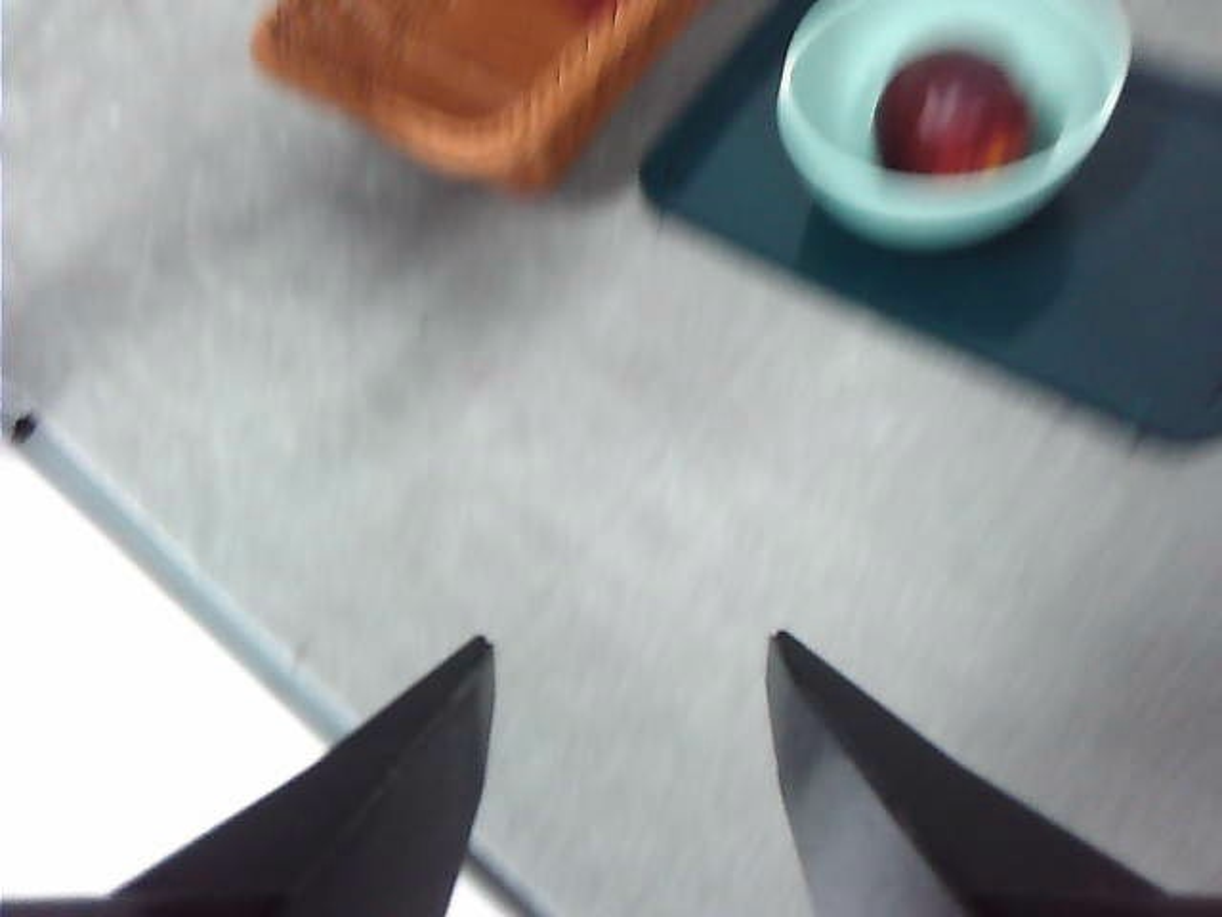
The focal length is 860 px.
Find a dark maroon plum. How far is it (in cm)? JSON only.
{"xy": [949, 111], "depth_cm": 32.5}
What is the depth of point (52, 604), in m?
0.397
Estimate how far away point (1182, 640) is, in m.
0.277
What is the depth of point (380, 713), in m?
0.098
